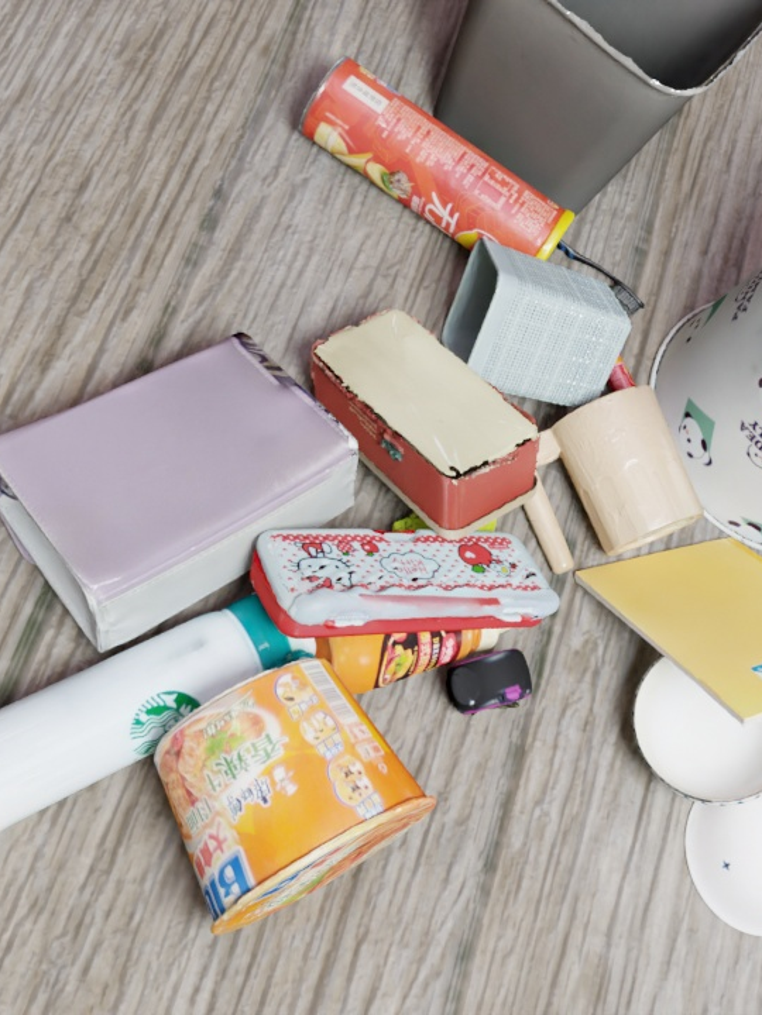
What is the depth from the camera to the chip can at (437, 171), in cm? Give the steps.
Edge pixels: (316, 87), (553, 253)
Actual size across the line of sight: about 22.3 cm
Size in the image = sqrt((553 - 316)^2 + (253 - 87)^2) = 289 px
Focal length: about 1290 px
Depth = focal length * actual size / size in the image = 1290 * 22.3 / 289 = 99.5 cm
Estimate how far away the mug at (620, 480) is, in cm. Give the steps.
Edge pixels: (586, 403), (645, 545)
Actual size across the line of sight: about 11.4 cm
Size in the image = sqrt((645 - 586)^2 + (545 - 403)^2) = 154 px
Depth = focal length * actual size / size in the image = 1290 * 11.4 / 154 = 95.5 cm
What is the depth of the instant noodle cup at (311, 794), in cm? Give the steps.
Edge pixels: (211, 930), (435, 801)
Actual size across the line of sight: about 15.5 cm
Size in the image = sqrt((435 - 211)^2 + (930 - 801)^2) = 258 px
Depth = focal length * actual size / size in the image = 1290 * 15.5 / 258 = 77.5 cm
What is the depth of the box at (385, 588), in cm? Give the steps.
Edge pixels: (251, 581), (548, 581)
Actual size across the line of sight: about 19.2 cm
Size in the image = 548 - 251 = 297 px
Depth = focal length * actual size / size in the image = 1290 * 19.2 / 297 = 83.4 cm
